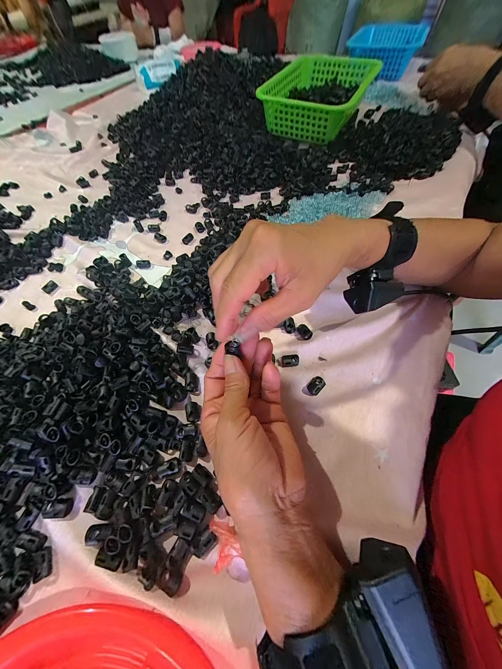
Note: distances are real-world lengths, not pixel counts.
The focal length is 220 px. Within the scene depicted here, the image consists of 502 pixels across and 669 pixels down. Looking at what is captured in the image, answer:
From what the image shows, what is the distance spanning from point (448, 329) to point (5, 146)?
101.8 cm

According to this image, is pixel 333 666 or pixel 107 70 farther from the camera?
pixel 107 70

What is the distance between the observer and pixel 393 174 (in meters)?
0.43

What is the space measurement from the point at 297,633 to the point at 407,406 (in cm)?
19.9

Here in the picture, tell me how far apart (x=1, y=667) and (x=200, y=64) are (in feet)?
3.12

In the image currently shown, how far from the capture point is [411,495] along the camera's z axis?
20.1 cm

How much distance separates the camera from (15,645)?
15.3 centimetres

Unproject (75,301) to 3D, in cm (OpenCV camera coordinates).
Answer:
(-25.3, -4.8, 32.3)

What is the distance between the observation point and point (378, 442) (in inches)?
8.73

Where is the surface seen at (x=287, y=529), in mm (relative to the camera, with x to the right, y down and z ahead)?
(24, 125, 144)

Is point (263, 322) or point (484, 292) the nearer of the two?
point (263, 322)

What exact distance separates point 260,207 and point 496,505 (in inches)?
18.15

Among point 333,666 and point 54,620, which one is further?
point 54,620

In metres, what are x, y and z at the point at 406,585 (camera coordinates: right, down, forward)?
(0.087, 0.141, 0.125)

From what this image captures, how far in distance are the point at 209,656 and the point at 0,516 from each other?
203 millimetres

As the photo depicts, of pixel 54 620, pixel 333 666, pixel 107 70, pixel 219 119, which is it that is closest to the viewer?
pixel 333 666

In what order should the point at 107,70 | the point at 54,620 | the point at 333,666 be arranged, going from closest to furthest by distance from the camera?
the point at 333,666 → the point at 54,620 → the point at 107,70

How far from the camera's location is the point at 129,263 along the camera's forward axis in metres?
0.36

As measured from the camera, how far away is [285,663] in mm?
124

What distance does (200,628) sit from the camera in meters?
0.16

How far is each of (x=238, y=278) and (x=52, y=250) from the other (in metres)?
0.41

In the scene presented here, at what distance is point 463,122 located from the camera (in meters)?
0.46

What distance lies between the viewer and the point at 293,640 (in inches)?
4.89
